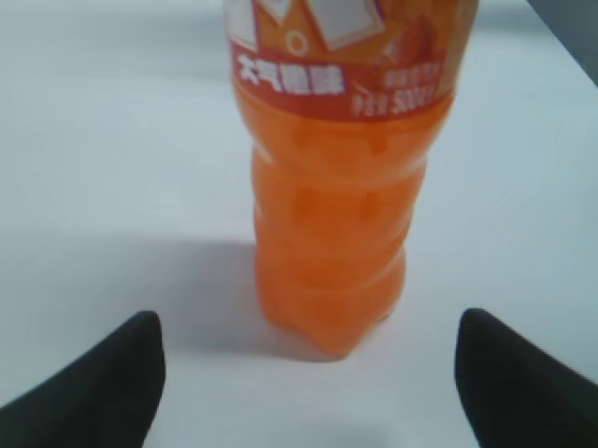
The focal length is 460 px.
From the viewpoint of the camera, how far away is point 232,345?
0.571 feet

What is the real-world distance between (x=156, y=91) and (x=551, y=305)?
0.253 m

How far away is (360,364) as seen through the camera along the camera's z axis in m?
0.171

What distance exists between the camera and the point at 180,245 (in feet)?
0.681

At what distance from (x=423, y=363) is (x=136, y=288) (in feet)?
0.386

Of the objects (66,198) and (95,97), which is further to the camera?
(95,97)

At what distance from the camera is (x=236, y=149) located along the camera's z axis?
26.0 cm

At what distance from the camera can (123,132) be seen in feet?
0.877

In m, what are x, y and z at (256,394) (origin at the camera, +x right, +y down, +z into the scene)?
(-0.015, 0.065, 0.162)

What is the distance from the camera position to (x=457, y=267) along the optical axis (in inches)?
8.04

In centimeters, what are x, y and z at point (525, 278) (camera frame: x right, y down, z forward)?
(9.9, 3.0, 20.2)

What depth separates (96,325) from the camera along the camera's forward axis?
18.0 cm

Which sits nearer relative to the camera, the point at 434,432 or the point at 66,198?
the point at 434,432

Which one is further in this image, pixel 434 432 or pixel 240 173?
pixel 240 173

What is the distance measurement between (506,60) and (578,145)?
9.9cm

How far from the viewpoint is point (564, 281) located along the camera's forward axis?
201 mm

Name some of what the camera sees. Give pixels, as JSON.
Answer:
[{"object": "bottle", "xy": [340, 177]}]

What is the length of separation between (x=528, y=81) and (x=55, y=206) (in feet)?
0.989
